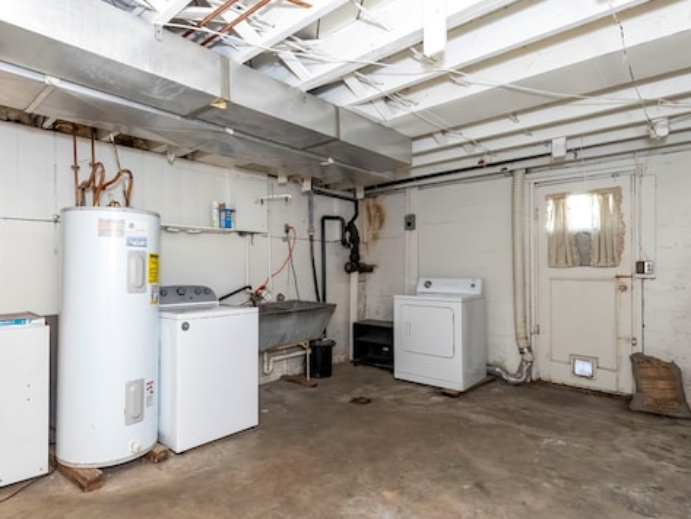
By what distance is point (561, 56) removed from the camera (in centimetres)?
263

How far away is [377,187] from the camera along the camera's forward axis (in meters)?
5.80

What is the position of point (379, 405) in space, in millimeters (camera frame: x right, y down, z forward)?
(287, 1319, 3851)

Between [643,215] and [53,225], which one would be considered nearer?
[53,225]

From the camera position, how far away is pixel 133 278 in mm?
2488

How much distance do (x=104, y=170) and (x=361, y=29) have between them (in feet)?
7.35

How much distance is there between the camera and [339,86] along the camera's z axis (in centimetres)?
312

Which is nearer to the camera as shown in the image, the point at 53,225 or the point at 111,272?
the point at 111,272

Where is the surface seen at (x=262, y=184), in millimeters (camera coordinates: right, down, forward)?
(-922, -809, 4584)

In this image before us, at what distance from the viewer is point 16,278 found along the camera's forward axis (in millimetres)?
2751

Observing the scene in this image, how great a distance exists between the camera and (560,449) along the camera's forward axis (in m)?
3.02

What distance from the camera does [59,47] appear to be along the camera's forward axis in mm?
1766

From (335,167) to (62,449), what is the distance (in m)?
3.03

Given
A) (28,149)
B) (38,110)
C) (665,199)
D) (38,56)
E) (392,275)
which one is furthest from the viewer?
(392,275)

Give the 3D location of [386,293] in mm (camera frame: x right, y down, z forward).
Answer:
(522, 454, 5758)

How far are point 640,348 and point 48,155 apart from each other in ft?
17.4

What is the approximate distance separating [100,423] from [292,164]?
251 cm

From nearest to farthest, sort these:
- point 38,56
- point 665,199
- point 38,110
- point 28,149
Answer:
point 38,56
point 38,110
point 28,149
point 665,199

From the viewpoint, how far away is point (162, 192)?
3.66 meters

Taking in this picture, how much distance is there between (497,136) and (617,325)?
2146 millimetres

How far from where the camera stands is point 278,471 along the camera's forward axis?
8.32 ft

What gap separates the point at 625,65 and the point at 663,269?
2272mm

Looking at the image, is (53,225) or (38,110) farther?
(53,225)
